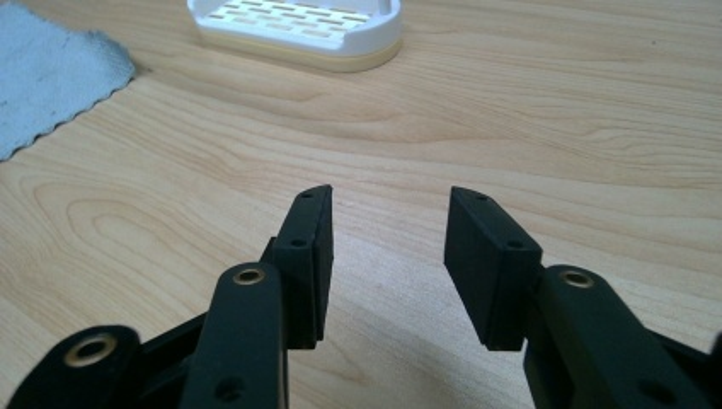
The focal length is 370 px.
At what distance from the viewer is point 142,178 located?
0.643 ft

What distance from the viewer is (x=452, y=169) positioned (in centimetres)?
17.8

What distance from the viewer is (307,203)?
94mm

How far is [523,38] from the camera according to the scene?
244mm

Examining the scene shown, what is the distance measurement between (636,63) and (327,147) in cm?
18.8

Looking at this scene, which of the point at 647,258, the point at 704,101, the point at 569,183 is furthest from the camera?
the point at 704,101

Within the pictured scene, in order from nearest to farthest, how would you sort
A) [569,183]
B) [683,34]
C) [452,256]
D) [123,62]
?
[452,256] < [569,183] < [683,34] < [123,62]

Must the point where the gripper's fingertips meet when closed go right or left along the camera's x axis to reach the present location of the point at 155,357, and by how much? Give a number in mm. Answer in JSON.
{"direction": "left", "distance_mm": 43}

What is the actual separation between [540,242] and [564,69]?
0.129m

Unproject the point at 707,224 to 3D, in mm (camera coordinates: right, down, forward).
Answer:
(139, 8, 147)

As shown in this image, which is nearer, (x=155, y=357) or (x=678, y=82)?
(x=155, y=357)

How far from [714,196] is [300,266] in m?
0.180

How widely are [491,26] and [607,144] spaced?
0.126m

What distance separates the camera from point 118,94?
0.251m

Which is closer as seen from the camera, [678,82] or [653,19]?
[678,82]

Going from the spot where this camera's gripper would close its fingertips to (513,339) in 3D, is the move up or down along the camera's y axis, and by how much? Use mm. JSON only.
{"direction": "down", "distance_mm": 22}

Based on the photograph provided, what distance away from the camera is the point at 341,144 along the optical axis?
7.75 inches

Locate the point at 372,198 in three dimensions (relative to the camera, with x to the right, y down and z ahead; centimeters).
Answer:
(0.5, -0.3, 17.2)

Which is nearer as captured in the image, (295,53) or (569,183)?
(569,183)

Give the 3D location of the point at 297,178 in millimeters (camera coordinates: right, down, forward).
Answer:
(-32, -13, 185)

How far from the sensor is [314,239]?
78 mm

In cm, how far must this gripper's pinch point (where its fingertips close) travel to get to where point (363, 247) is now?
4.6

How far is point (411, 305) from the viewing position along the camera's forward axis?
13.9cm

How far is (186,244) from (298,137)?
8.0 cm

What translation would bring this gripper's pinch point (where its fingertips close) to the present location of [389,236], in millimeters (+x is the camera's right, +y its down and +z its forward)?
(3, 7, 46)

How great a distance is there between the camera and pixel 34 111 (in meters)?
0.244

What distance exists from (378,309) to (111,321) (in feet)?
0.351
